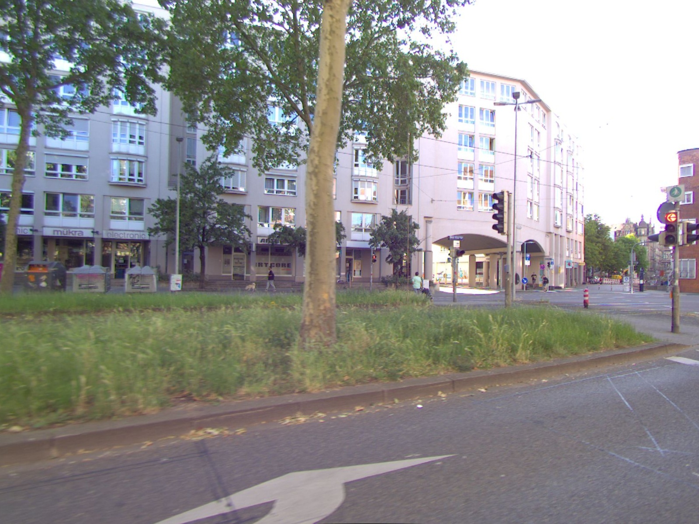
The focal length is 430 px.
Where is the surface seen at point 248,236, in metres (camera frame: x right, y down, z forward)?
(-8.08, -1.99, 35.16)

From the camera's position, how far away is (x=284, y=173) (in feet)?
118

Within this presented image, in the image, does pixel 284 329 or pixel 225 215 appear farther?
pixel 225 215

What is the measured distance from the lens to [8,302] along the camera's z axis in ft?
40.1

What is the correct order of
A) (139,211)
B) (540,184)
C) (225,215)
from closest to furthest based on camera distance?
(225,215), (139,211), (540,184)

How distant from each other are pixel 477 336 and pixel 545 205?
48953 millimetres

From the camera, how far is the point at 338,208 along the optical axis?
122 feet

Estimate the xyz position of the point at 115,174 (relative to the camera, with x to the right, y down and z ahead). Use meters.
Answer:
(-16.93, -6.15, 32.40)

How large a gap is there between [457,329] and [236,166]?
30.7 m

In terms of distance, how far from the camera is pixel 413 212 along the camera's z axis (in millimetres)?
39200

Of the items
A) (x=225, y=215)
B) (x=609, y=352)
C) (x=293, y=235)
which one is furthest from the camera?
(x=293, y=235)

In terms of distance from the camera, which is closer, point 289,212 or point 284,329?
point 284,329

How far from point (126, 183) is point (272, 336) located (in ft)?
101

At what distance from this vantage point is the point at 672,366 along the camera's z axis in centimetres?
655

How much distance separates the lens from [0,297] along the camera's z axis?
12.3m

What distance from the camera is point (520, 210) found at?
144 ft

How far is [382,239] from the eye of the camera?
112ft

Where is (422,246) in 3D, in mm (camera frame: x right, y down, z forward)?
(6819, -1385, 39636)

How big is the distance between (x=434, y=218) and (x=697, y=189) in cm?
3816

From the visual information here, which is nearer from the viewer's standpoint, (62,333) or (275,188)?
(62,333)

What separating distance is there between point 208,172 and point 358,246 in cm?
1630

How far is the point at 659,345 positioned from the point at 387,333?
5471 mm

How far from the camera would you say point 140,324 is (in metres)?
6.36
